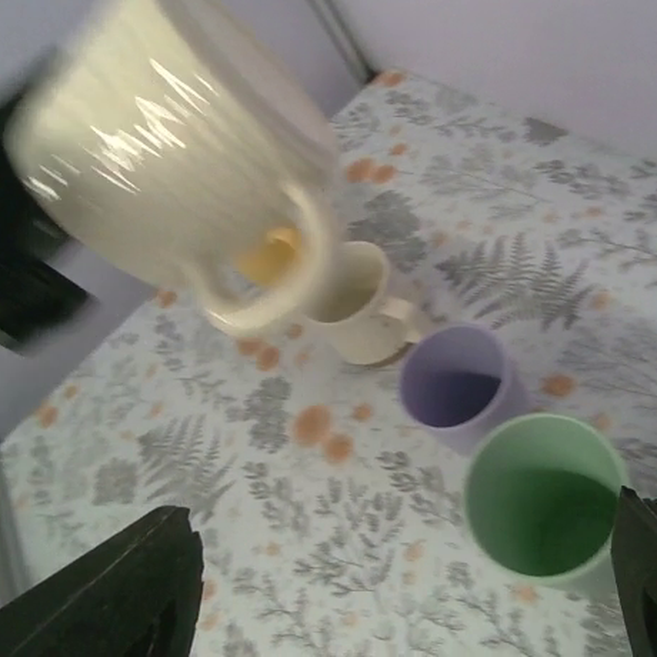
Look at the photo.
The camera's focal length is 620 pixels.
Making a two-panel strip of the mint-green handleless tumbler at (544, 484) and the mug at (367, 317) arranged as they are in the photo, which panel goes on the left, the mint-green handleless tumbler at (544, 484) or the mug? Answer: the mug
If a scanner read this picture from top to bottom, which of the mug or the mint-green handleless tumbler at (544, 484) would get scanned last? Answer: the mint-green handleless tumbler
In the camera's image, would moving the mint-green handleless tumbler at (544, 484) straight to the right head it toward the mug? Answer: no
